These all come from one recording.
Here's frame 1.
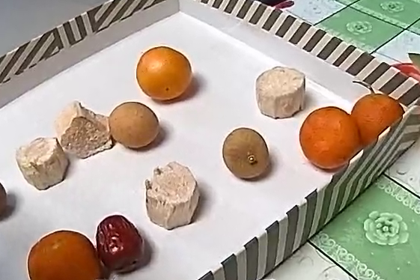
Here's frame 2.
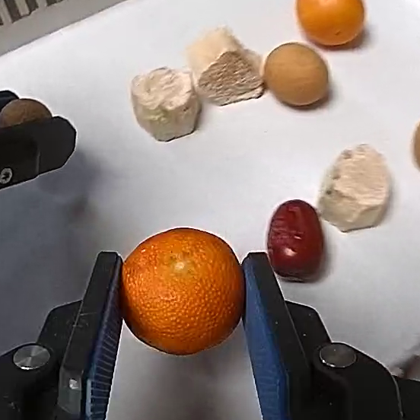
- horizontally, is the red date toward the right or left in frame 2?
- Right.
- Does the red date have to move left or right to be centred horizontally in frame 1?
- Right.
